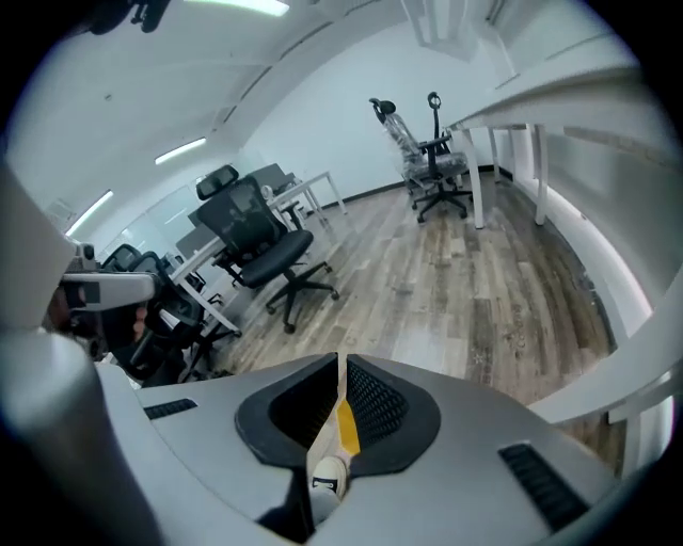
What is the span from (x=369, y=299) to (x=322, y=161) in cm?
302.0

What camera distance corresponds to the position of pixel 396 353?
25.50 inches

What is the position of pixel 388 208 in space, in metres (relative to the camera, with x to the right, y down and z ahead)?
(0.613, -0.902, 1.980)

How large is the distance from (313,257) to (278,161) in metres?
2.973

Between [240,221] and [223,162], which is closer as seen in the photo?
[240,221]

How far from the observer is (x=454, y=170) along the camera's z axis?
949 millimetres

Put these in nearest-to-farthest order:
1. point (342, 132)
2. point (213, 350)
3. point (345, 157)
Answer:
point (213, 350) < point (342, 132) < point (345, 157)

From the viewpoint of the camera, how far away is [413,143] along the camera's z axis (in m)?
1.070

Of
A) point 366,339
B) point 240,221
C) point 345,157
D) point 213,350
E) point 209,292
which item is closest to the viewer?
point 366,339

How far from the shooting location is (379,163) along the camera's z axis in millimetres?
2367

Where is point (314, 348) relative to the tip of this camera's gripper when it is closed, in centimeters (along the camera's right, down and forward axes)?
(-15.2, 35.2, 75.7)

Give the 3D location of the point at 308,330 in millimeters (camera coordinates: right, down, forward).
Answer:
(-214, 341, 991)

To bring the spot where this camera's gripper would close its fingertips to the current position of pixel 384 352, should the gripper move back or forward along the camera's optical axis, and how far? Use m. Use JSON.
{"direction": "forward", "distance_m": 0.569}

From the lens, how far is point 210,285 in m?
3.119

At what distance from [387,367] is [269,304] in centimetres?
136.5

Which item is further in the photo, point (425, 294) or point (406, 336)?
point (425, 294)

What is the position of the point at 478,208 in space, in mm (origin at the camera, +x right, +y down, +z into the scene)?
(948, -478, 874)

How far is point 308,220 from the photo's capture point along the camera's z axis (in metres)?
3.527

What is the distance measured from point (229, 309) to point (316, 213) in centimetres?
223.6

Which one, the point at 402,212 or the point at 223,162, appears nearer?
the point at 402,212

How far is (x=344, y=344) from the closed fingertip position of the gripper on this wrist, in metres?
0.756

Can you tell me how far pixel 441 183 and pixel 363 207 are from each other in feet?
4.562

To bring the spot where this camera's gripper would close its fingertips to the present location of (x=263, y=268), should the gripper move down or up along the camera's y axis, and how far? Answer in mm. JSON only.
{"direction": "up", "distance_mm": 102}

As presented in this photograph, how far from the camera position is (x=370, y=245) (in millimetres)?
1442

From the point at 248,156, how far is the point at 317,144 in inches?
86.37

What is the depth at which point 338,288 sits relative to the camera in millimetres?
1177

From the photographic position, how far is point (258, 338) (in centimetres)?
113.6
